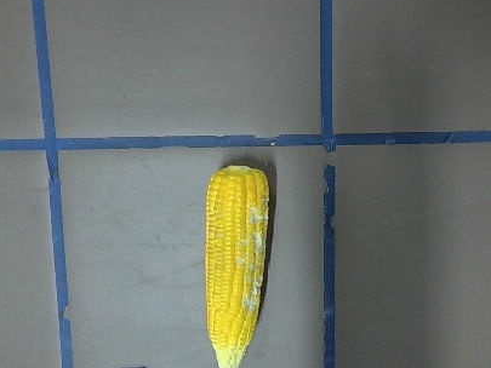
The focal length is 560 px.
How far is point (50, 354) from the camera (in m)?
0.51
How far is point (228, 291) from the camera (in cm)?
45.7
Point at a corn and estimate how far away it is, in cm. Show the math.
Position in the image: (238, 193)
Opposite edges: (204, 270), (263, 271)
Size in the image = √((263 - 204)² + (271 - 270)²) = 59 px
True size ≈ 4.8 cm
Depth = focal length · true size / size in the image = 560 · 4.8 / 59 = 45.6 cm
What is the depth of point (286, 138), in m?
0.48
